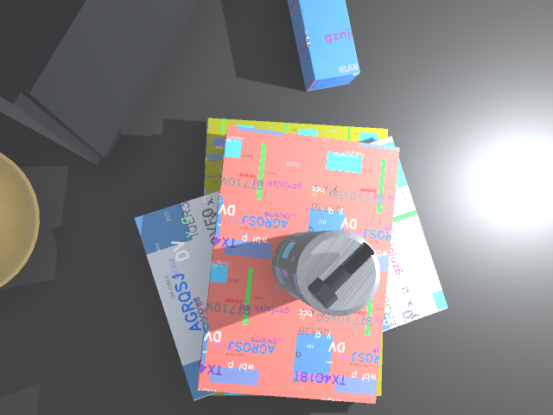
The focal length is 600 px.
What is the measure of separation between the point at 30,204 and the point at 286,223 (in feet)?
0.72

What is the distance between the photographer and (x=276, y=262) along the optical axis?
46.9 centimetres

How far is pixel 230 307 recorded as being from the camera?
493 millimetres

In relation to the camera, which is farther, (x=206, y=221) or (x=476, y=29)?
(x=476, y=29)

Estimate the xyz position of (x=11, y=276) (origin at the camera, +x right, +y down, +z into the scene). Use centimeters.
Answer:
(-22.1, 5.7, 50.4)

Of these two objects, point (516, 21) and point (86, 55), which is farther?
point (516, 21)

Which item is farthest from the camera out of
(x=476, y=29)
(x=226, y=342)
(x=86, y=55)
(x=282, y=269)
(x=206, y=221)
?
(x=476, y=29)

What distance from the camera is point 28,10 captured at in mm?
298

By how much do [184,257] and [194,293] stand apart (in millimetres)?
32

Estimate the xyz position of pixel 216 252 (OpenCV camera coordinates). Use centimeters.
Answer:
(-4.9, 3.6, 49.4)

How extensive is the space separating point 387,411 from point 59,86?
1.373ft

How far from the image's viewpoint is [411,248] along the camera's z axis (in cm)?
54.6

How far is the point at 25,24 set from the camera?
0.975ft

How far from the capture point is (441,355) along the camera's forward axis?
581mm

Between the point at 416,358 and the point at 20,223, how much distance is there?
38.3cm

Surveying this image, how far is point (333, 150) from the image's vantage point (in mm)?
511

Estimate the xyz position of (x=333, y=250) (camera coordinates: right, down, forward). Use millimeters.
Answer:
(35, 26, 370)

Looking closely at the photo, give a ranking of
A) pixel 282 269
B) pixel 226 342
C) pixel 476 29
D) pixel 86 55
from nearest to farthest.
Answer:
1. pixel 86 55
2. pixel 282 269
3. pixel 226 342
4. pixel 476 29

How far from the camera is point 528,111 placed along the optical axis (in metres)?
0.60

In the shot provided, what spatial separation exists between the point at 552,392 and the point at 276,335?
29.8 centimetres

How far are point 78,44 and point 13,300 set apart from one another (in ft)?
0.97

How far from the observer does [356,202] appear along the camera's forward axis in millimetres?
511

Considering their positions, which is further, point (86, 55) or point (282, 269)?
point (282, 269)
